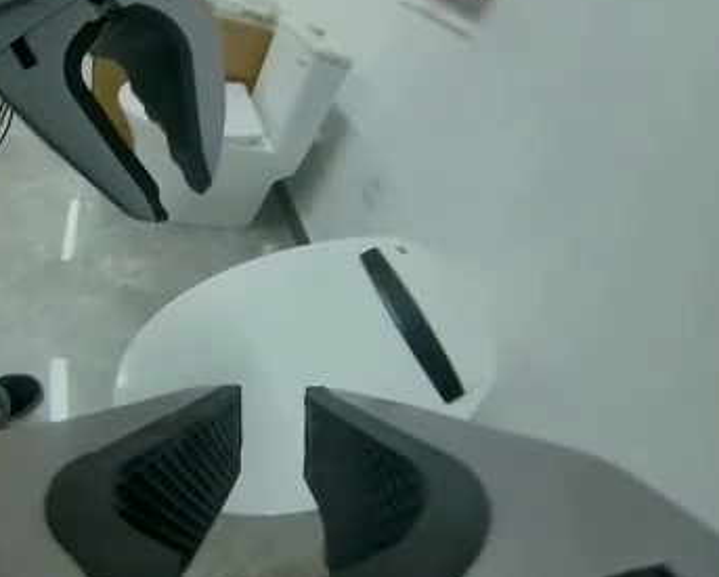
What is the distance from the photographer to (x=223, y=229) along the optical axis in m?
1.10

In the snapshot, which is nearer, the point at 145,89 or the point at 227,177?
the point at 145,89

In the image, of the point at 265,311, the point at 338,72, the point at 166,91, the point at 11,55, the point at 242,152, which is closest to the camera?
the point at 11,55

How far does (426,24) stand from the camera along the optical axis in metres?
0.70

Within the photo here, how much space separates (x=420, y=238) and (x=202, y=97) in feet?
2.44

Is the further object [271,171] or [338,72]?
[271,171]

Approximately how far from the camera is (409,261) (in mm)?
651

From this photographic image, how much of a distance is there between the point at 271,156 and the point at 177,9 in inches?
34.11

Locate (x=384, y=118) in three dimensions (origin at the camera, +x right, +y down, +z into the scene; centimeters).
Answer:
(9.2, -48.8, 86.1)

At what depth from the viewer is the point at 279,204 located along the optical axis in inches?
52.82

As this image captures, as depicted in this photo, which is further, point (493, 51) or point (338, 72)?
point (338, 72)

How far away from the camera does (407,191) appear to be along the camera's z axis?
837 millimetres

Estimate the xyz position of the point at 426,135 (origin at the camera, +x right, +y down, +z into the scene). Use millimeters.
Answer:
(185, -379, 766)

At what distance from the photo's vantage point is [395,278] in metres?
0.60

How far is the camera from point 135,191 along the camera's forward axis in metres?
0.11

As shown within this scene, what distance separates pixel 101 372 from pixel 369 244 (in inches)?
28.90

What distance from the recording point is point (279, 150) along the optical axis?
885mm

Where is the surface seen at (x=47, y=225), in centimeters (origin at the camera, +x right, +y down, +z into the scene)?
(-98.0, -16.5, 68.8)

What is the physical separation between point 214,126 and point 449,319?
0.55m

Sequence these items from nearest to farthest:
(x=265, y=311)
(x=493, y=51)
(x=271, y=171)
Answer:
(x=265, y=311)
(x=493, y=51)
(x=271, y=171)

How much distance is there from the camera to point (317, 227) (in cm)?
115.4

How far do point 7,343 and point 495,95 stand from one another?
52.12 inches

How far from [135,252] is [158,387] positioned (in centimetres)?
73.0
